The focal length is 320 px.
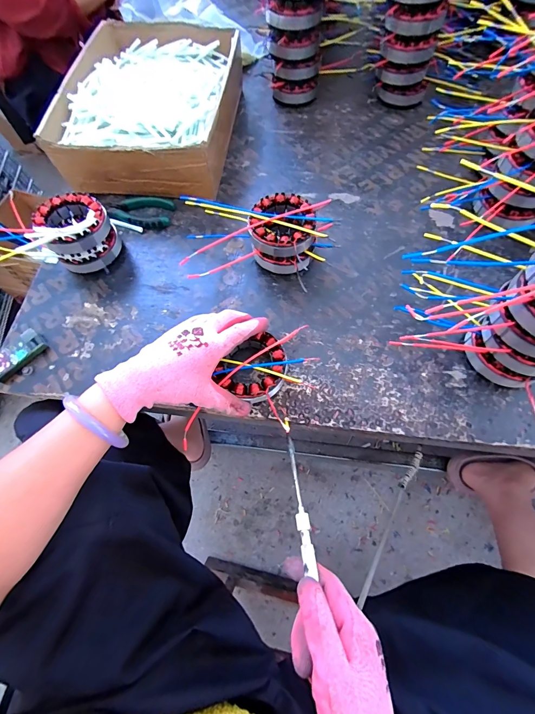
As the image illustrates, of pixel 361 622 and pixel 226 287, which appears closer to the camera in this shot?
pixel 361 622

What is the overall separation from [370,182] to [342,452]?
1.776ft

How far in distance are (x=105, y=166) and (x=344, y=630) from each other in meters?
0.60

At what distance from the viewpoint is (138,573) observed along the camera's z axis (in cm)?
33.8

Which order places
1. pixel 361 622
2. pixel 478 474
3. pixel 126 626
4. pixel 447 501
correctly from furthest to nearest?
pixel 447 501 → pixel 478 474 → pixel 126 626 → pixel 361 622

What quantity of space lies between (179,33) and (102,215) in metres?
0.41

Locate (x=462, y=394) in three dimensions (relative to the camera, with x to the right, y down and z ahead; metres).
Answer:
(0.224, 0.043, 0.368)

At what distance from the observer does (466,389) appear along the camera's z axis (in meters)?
0.37

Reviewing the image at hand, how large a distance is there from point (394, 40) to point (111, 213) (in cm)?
52.1

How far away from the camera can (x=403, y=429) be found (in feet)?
1.17

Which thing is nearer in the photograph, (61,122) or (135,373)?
(135,373)

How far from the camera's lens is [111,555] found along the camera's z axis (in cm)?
31.8

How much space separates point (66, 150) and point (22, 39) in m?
0.51

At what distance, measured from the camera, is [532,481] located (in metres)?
0.61

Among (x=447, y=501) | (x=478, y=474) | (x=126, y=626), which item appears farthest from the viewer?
(x=447, y=501)

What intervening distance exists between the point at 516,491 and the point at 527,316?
450 millimetres

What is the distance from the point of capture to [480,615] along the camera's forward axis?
1.365 feet

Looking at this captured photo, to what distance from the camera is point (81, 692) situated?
281 mm

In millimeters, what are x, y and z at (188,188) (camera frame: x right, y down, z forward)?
(-120, -254, 485)

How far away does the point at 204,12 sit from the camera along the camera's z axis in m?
0.52

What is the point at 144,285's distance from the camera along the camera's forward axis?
0.45 meters

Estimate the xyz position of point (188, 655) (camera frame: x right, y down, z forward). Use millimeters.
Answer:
(-81, 307, 331)

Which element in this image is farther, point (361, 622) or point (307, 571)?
point (307, 571)
